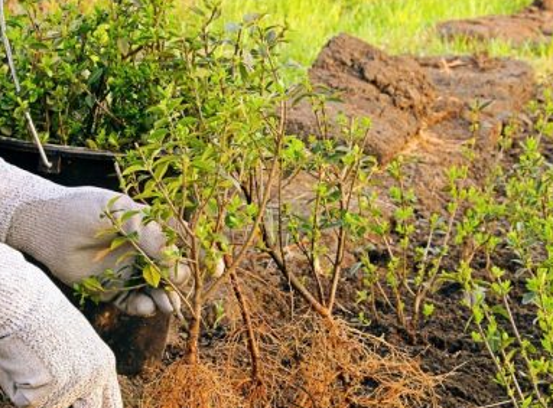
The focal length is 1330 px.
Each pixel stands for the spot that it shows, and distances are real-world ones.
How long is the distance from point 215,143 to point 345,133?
43cm

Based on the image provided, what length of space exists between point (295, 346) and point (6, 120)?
2.45 feet

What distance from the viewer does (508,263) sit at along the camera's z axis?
12.0 feet

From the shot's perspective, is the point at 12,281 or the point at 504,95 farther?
the point at 504,95

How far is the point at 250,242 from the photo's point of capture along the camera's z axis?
2444 mm

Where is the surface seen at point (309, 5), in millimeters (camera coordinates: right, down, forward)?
(158, -949, 6363)

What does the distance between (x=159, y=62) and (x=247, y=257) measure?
73cm

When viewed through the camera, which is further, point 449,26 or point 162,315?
point 449,26

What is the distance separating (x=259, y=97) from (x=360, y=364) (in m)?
0.61

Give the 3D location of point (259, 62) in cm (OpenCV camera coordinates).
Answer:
(-3, -27, 255)

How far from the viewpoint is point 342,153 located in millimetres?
2623

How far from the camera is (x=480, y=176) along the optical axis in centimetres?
436

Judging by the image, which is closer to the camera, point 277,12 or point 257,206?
point 257,206

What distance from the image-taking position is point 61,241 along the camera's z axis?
7.94 feet

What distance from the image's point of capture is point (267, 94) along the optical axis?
102 inches

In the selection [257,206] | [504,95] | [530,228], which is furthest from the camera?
[504,95]

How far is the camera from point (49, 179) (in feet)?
8.89

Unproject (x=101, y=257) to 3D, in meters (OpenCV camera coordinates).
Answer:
(-0.32, 0.10, 2.42)

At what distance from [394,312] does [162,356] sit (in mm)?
678

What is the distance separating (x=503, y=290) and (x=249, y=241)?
52cm

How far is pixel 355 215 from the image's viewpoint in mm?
2773

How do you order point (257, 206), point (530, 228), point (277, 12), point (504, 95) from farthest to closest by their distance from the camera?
point (277, 12) → point (504, 95) → point (530, 228) → point (257, 206)

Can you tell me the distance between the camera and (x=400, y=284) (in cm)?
351
